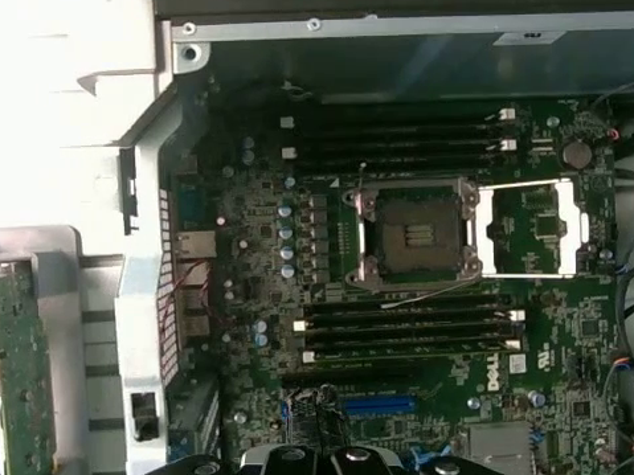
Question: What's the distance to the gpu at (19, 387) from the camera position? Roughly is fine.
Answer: Around 30 cm

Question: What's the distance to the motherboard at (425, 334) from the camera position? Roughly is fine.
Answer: Around 36 cm

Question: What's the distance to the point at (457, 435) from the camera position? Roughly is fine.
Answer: Around 37 cm

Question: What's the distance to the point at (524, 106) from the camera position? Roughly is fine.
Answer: Around 37 cm

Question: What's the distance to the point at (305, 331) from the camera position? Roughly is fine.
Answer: Around 34 cm

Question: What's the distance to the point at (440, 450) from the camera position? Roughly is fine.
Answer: Around 36 cm

